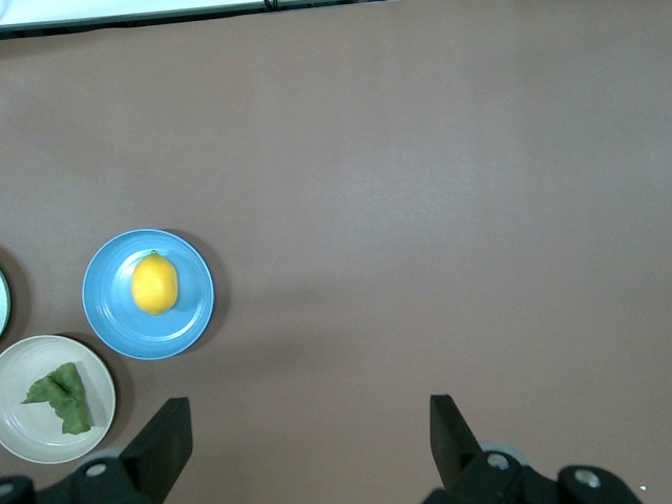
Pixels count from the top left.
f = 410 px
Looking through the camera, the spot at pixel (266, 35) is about 61.6 cm away.
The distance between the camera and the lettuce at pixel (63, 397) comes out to 61.0 cm.
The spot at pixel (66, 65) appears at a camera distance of 61.7 cm.
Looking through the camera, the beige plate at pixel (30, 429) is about 62.3 cm away.
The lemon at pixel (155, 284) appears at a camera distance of 56.8 cm.
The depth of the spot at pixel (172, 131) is 62.1 cm.
